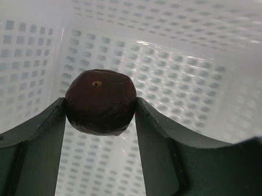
What's the distance to the dark purple-brown fruit at (100, 95) from the camera position in cm? Just the number. 13.0
The dark purple-brown fruit at (100, 95) — how wide is it in reality in cm? Just the number. 5.0
